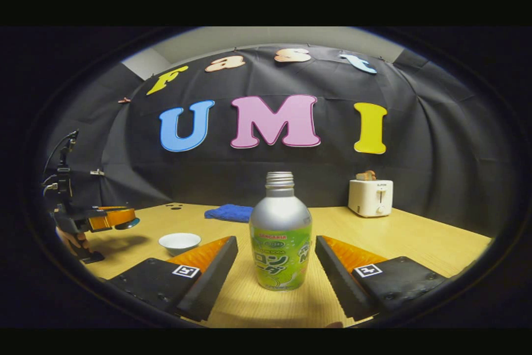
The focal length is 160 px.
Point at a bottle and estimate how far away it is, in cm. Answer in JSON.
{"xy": [281, 220], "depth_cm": 14.3}
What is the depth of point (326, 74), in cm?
53.9
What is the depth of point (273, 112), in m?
0.579
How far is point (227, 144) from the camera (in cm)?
61.7
